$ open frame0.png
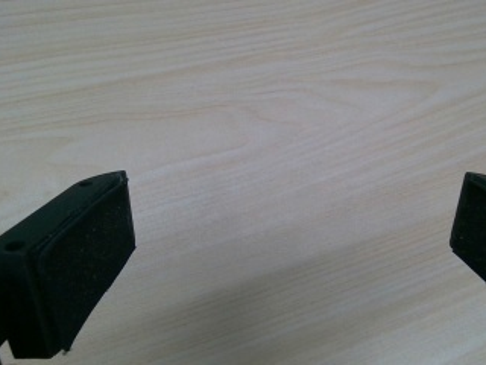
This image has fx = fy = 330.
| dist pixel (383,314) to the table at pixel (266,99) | 5.0 inches |
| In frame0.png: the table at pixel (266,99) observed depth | 7.4 inches |
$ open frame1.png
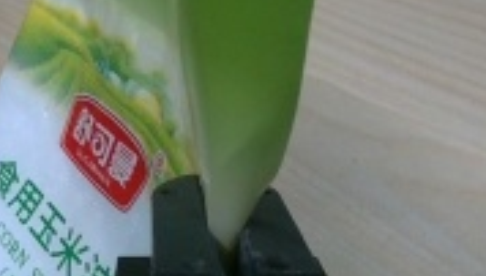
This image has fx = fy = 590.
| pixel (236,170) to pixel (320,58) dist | 8.1 inches |
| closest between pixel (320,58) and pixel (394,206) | pixel (394,206) |
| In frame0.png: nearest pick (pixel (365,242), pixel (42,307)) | pixel (42,307) |
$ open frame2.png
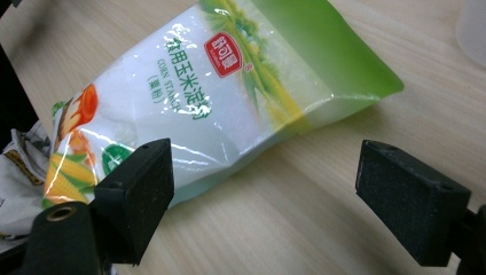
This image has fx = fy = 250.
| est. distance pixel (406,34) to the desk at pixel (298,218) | 4.6 inches |
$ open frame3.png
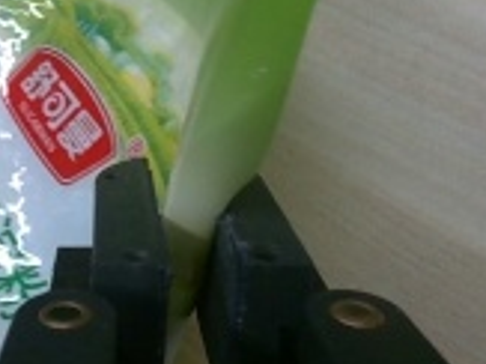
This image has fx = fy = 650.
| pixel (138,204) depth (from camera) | 3.6 inches |
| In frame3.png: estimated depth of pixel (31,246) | 4.6 inches |
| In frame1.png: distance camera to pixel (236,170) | 3.6 inches |
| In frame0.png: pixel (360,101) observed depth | 7.5 inches |
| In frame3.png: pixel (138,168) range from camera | 4.1 inches |
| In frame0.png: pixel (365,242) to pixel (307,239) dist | 1.1 inches |
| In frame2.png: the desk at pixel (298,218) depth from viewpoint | 5.2 inches |
